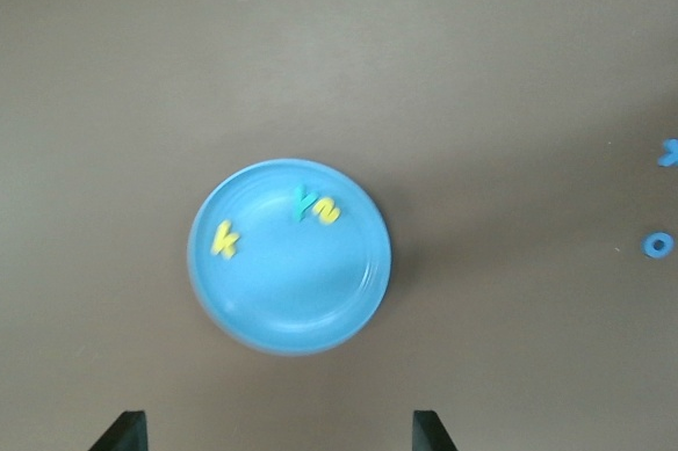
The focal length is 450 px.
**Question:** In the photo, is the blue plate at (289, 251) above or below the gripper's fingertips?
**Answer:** above

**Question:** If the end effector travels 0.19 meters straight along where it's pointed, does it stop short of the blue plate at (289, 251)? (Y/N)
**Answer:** Y

